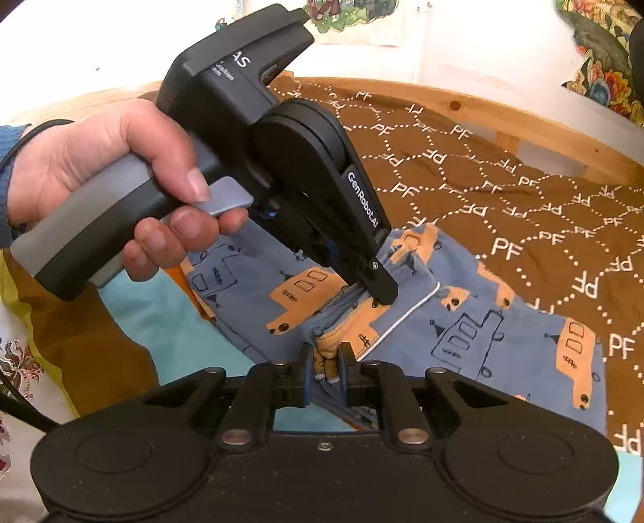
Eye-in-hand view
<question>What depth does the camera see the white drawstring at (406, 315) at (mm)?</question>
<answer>201</answer>
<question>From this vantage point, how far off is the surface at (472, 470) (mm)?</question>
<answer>42</answer>
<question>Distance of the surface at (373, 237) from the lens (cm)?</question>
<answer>13.9</answer>
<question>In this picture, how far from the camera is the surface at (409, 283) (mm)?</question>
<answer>218</answer>
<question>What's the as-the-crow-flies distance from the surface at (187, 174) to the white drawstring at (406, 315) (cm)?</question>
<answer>16.0</answer>
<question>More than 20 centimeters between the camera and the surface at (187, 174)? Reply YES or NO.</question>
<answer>NO.</answer>
